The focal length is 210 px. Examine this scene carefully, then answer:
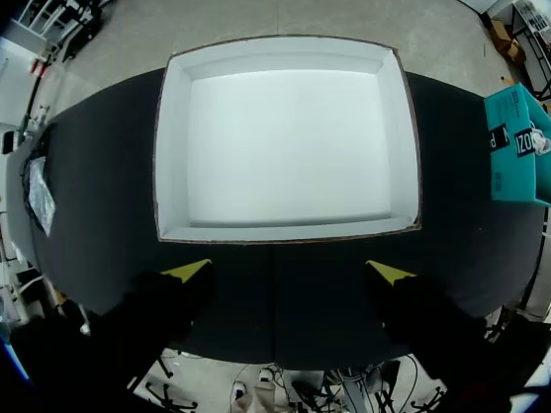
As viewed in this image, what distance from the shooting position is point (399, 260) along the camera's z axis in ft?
1.146

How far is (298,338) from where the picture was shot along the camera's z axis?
0.377 meters

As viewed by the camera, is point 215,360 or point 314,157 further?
point 215,360

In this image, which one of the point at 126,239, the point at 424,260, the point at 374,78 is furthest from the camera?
the point at 126,239

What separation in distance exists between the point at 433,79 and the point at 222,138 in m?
0.487

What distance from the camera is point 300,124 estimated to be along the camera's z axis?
0.336 m

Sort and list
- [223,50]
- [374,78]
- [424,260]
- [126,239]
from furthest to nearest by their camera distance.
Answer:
[126,239] → [424,260] → [374,78] → [223,50]

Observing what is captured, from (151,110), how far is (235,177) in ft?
0.827

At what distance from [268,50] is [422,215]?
415mm

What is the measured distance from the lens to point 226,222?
35.7cm

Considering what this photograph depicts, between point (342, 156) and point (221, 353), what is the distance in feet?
1.657

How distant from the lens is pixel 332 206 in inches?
13.56

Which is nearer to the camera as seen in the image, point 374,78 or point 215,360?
point 374,78

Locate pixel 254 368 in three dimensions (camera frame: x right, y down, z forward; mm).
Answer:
(-56, 397, 394)

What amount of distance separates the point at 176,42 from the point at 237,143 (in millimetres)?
452

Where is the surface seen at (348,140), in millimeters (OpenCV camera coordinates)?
(127, -113, 333)

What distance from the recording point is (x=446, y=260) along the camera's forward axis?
0.342 metres

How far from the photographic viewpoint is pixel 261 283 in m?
0.368

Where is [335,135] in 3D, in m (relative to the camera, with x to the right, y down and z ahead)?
(0.103, -0.121, 0.334)

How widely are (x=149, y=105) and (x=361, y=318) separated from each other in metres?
0.641

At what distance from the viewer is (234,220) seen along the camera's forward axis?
0.356m

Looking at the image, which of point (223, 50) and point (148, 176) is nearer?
point (223, 50)

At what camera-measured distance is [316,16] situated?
39.6 cm
